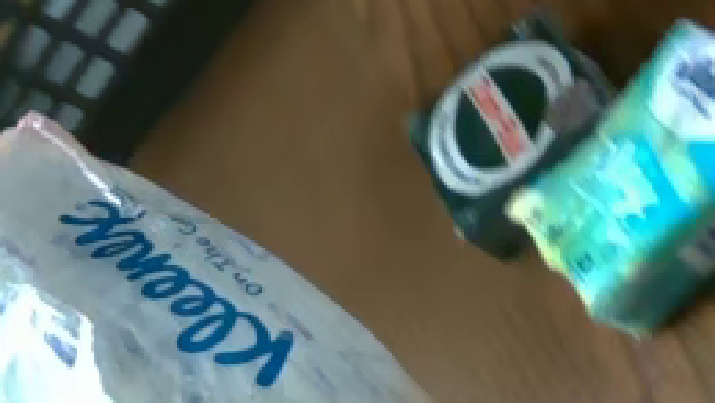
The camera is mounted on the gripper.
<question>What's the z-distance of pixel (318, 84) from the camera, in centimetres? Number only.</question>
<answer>45.0</answer>
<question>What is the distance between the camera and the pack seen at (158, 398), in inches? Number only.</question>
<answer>3.0</answer>
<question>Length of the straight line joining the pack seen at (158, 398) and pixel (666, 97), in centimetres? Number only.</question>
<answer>21.1</answer>
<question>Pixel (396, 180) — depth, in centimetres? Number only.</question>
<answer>37.7</answer>
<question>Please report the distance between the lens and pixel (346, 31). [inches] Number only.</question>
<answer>17.8</answer>
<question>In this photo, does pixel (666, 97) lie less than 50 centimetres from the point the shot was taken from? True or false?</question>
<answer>true</answer>
